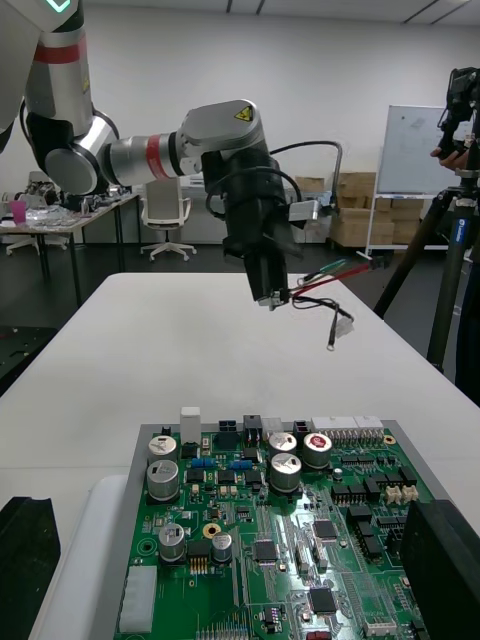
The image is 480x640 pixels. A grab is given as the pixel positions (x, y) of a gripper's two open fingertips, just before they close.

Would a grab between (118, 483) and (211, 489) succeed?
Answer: Yes

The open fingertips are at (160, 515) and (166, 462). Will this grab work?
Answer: No

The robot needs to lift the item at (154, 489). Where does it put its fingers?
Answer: [[128, 491], [197, 482]]

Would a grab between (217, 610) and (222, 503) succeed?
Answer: Yes

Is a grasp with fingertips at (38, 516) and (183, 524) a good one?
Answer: No

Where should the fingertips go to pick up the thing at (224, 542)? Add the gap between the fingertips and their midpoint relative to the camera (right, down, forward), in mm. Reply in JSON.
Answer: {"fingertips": [[148, 539], [244, 559]], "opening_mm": 49, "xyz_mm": [-19, 113, 192]}

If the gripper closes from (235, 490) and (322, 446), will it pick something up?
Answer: No

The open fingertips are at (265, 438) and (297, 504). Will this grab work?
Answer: Yes

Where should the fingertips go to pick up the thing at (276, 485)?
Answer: [[254, 447], [313, 489]]

